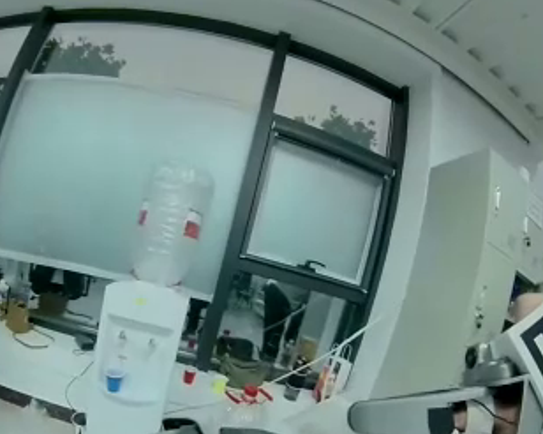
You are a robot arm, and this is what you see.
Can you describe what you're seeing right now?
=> I see a white water dispenser with a large clear bottle in front of dark-framed windows, with small items on the sill and a tall pale cabinet to the right.
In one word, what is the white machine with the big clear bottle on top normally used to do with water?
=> Dispense
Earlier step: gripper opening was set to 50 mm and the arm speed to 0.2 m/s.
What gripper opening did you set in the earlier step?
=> 50 mm
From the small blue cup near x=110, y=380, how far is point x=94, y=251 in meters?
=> 0.90 meters
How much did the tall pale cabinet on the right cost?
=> I can't tell the cabinet's price from a photo.
